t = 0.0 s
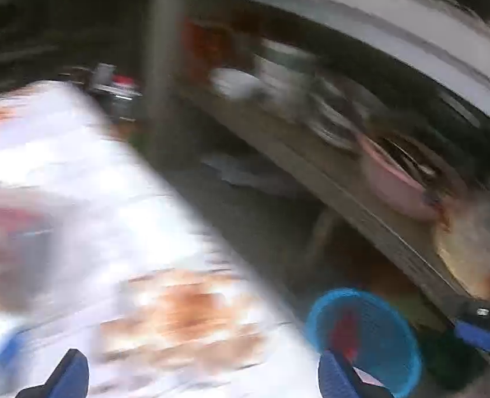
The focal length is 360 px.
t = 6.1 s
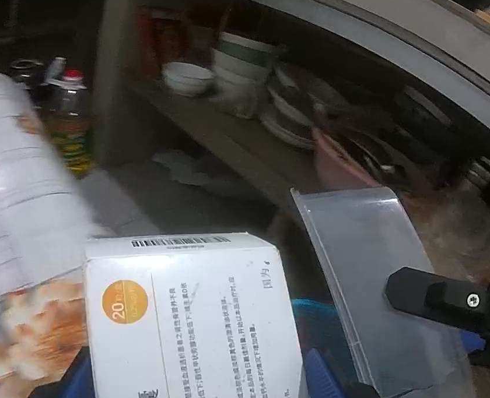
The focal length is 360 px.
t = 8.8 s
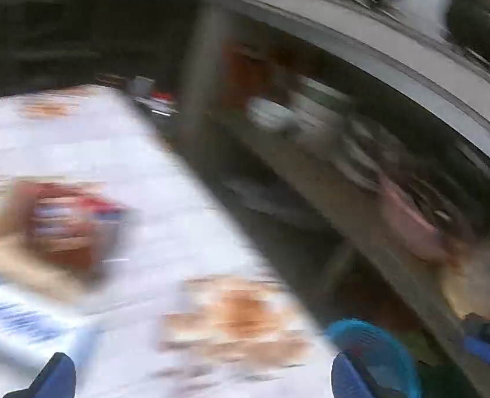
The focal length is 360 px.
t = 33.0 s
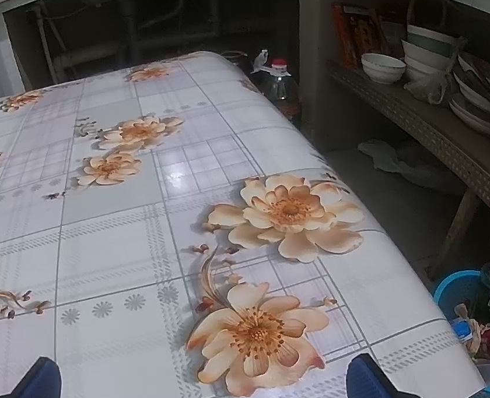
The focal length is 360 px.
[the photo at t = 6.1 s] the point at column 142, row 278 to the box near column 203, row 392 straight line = 4.2 cm
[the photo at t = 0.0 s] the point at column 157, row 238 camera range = 34.1 cm
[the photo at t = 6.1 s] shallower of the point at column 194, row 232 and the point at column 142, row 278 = The point at column 142, row 278
